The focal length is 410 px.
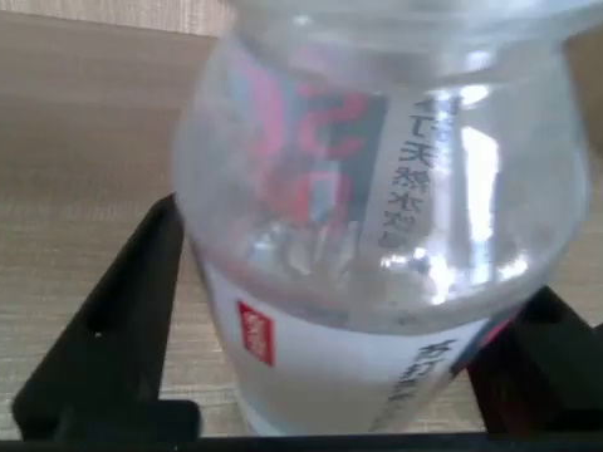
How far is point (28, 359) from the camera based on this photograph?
0.164 meters

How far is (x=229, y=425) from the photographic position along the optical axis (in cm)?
17.7

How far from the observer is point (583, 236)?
0.323 m

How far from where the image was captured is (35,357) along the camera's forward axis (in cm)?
16.5

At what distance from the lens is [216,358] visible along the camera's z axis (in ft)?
0.629

